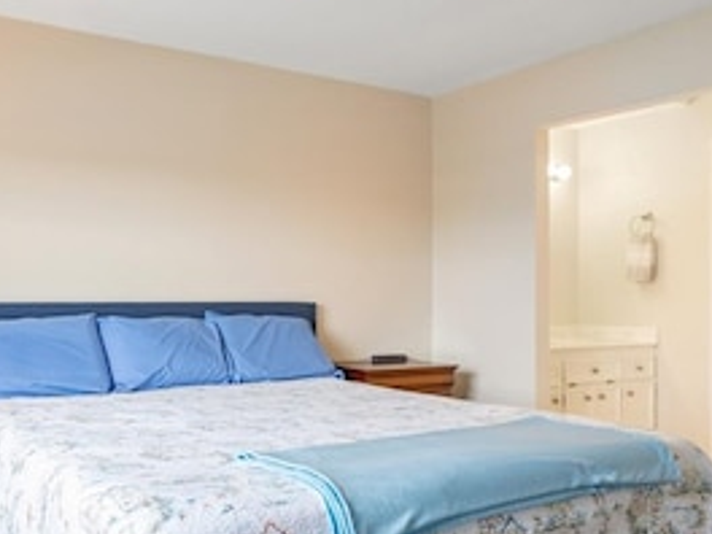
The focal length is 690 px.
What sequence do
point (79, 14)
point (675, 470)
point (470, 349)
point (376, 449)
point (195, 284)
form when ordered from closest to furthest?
point (376, 449) < point (675, 470) < point (79, 14) < point (195, 284) < point (470, 349)

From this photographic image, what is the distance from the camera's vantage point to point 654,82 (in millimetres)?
3847

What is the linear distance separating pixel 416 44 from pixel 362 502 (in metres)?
2.91

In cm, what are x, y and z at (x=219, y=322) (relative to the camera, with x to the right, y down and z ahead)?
(-72, 28, 346)

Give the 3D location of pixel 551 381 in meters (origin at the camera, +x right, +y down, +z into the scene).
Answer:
(1.06, 0.67, 4.45)

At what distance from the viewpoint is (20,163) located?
3028mm

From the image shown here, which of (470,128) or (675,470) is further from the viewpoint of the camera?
(470,128)

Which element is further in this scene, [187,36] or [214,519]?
[187,36]

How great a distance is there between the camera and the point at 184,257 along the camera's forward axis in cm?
363

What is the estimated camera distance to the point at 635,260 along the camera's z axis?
206 inches

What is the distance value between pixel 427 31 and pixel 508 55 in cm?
67

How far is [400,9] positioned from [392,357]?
82.9 inches

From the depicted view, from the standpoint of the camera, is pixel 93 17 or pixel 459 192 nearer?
pixel 93 17

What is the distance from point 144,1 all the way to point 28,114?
777 mm

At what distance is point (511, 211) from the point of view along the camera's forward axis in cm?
446

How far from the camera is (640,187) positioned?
5340 mm

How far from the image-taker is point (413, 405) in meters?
2.70

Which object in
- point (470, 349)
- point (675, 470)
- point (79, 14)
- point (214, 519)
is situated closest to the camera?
point (214, 519)

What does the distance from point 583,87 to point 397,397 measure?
213 centimetres

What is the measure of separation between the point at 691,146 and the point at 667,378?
150 cm

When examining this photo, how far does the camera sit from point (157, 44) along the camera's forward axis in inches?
139

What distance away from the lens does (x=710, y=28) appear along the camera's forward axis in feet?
12.0

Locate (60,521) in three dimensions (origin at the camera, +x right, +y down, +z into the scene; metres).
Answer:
(-0.66, 0.57, 1.42)
